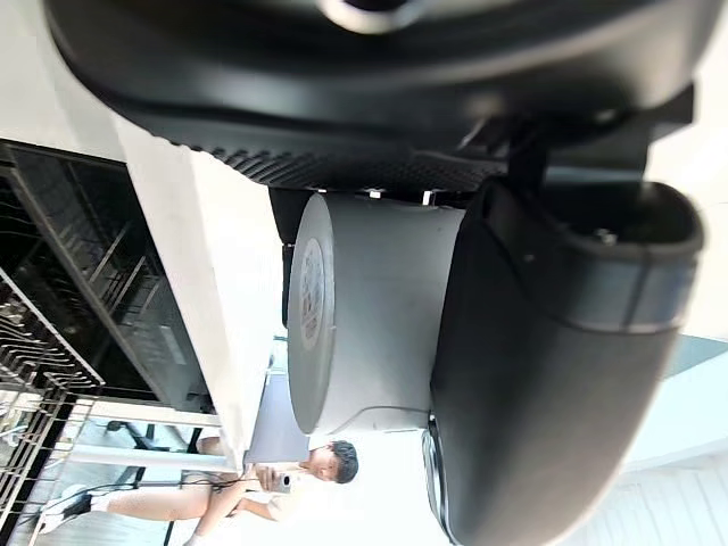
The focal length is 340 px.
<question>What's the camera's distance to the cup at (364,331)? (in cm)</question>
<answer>7.1</answer>
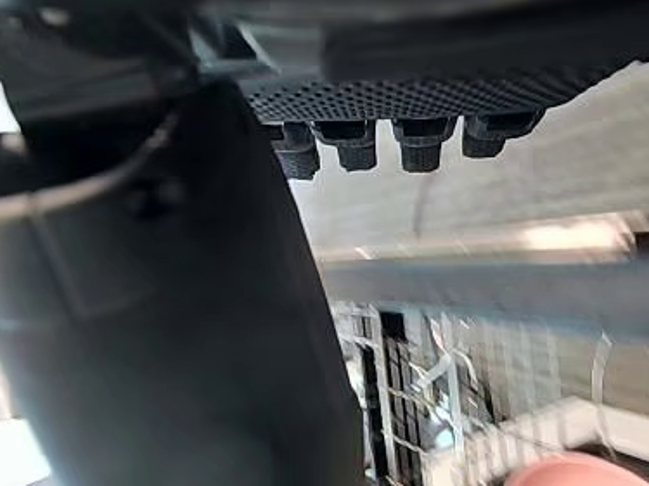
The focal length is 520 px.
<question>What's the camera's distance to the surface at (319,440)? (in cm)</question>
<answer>6.6</answer>
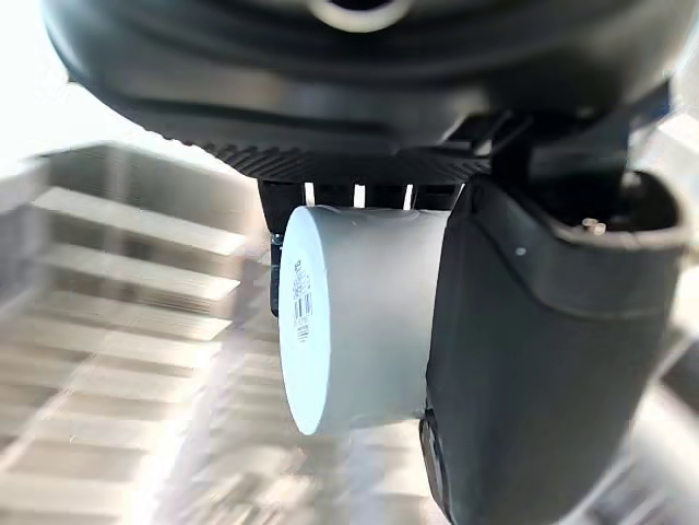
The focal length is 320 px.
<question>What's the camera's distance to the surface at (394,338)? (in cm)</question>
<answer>7.1</answer>
